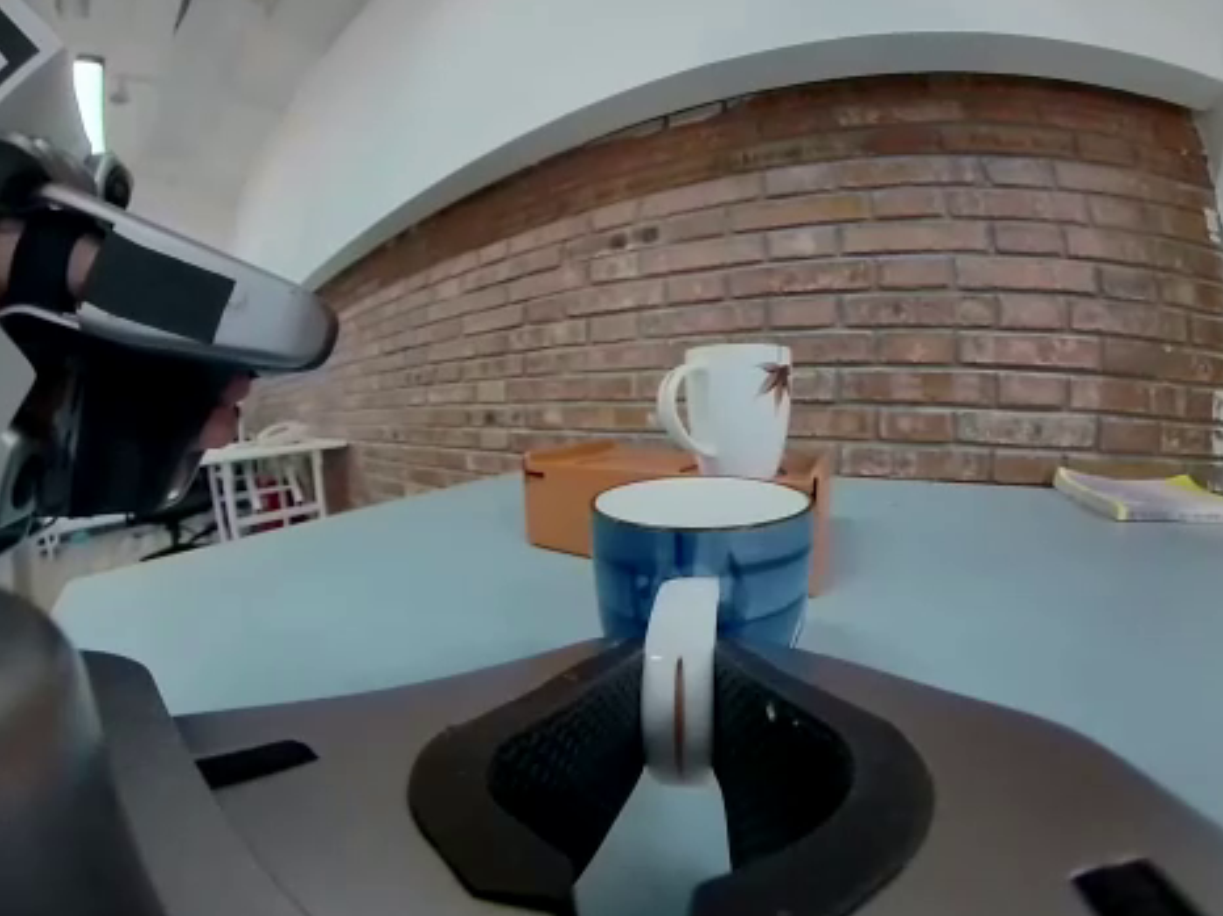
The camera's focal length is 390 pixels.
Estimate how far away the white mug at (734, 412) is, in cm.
25.9
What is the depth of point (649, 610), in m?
0.113
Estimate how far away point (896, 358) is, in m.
0.548
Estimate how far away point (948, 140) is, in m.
0.458
